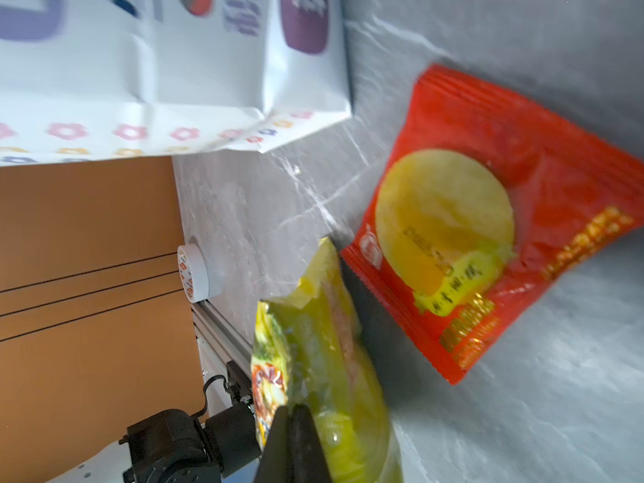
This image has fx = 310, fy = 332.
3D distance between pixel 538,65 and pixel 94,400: 73 centimetres
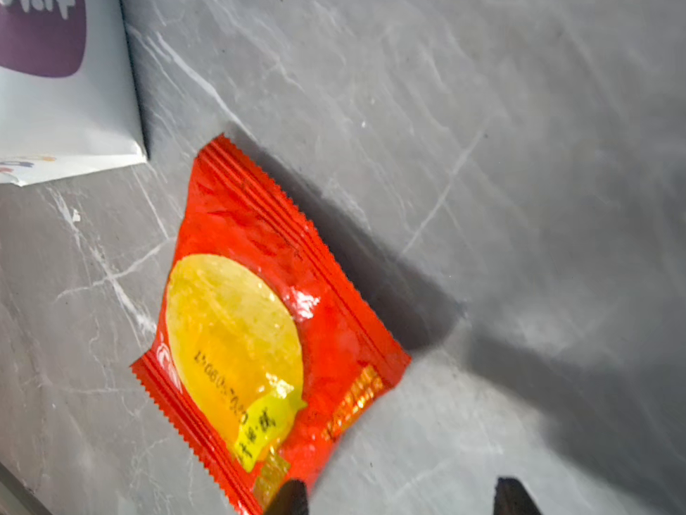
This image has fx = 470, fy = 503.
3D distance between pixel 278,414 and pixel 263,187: 6 centimetres
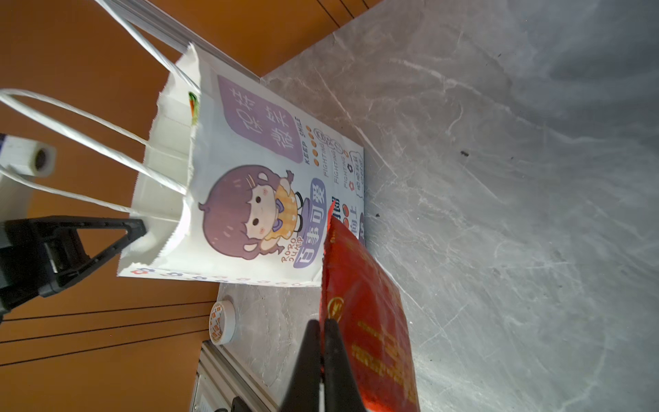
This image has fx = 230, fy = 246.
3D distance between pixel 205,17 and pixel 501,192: 67 centimetres
